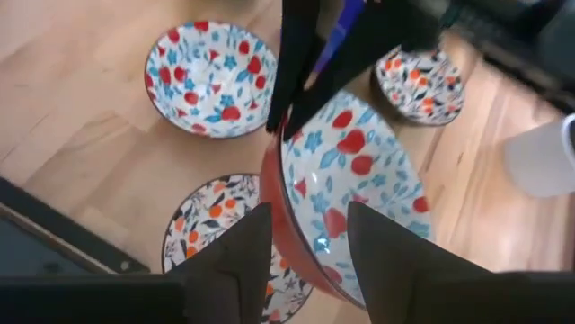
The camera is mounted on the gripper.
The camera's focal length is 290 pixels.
[request] how far sideways is the floral bowl at (354, 194) from the tool tip
[reply] 35mm to the right
[request] How far is the white pot at (541, 159) displaced sideways from the gripper fingers?
[reply] 312mm to the right
[request] Would a 200mm advance of the TCP along its approach vector fall short of the floral bowl at (354, 194)? Reply YES or NO.
[reply] NO
[request] how far forward must the claw go to be level with the white pot at (541, 159)
[reply] 247mm
